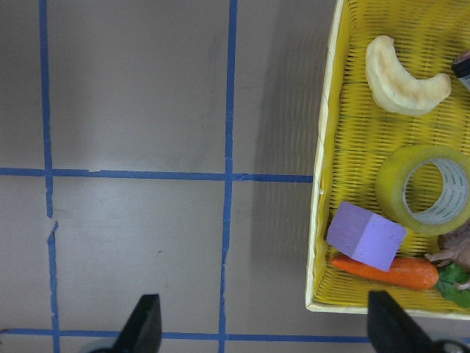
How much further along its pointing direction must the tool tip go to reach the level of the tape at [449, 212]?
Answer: roughly 284 mm
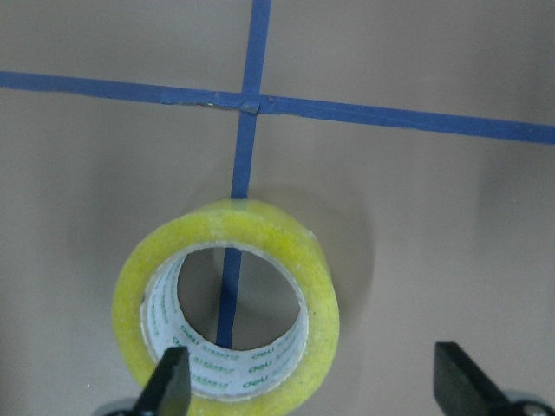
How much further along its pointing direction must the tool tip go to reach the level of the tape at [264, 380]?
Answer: roughly 45 mm
